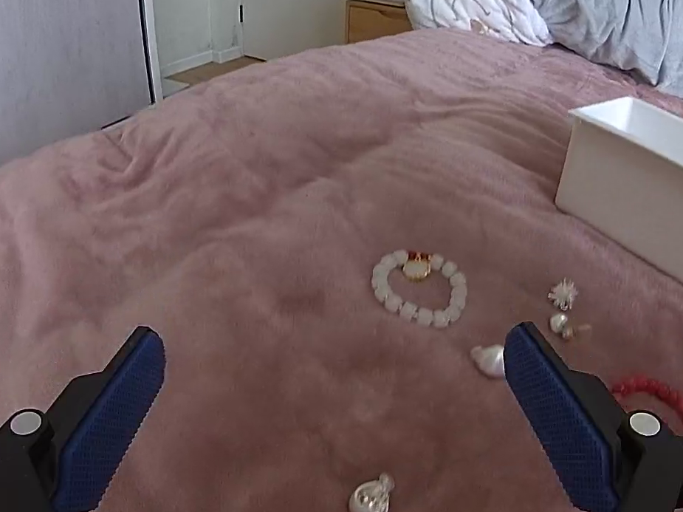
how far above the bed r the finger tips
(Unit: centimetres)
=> 10.0 centimetres
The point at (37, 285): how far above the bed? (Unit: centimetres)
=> 0.0 centimetres
